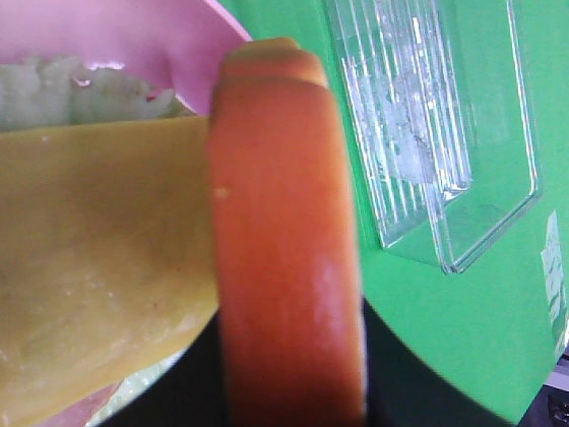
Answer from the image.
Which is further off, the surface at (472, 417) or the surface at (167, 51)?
the surface at (167, 51)
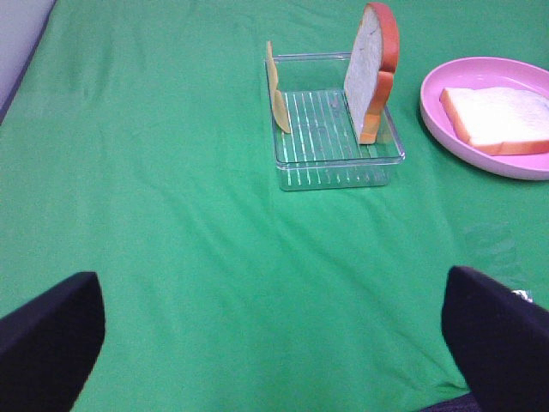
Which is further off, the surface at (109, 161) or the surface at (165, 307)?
the surface at (109, 161)
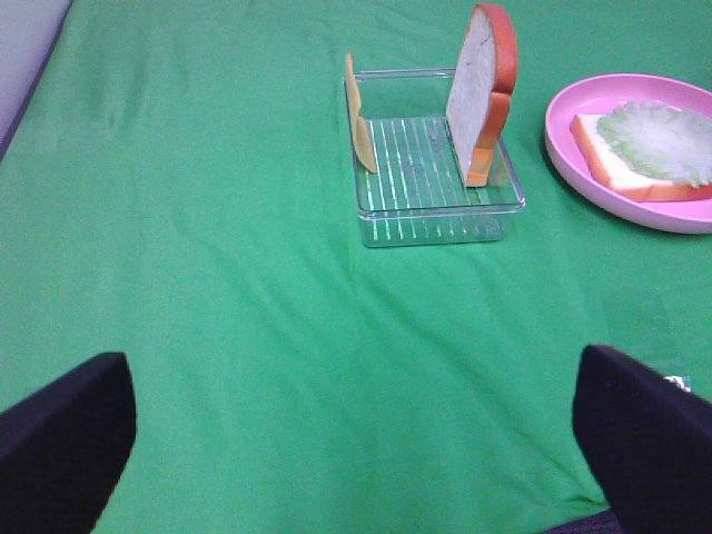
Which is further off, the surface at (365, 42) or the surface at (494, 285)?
the surface at (365, 42)
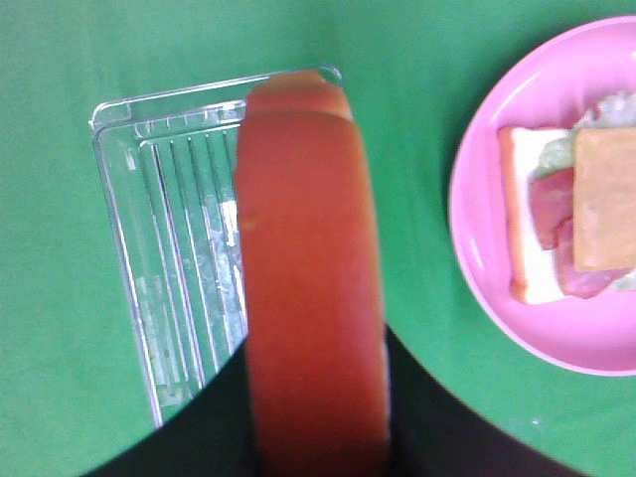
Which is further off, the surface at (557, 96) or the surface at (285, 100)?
the surface at (557, 96)
